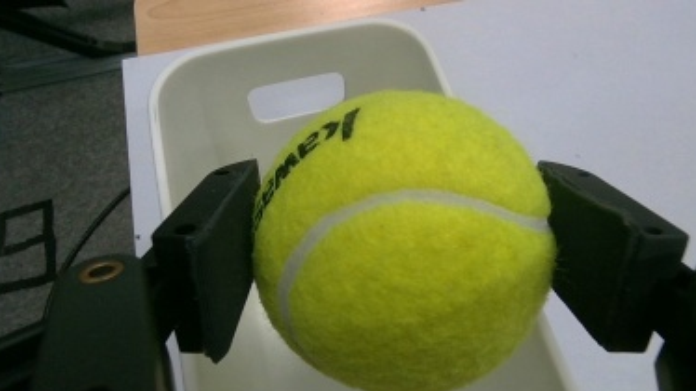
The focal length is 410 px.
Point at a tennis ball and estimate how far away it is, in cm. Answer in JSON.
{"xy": [404, 252], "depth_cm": 7.4}
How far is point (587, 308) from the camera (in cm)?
8.8
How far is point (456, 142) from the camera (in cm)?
8.1
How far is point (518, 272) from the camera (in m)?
0.080
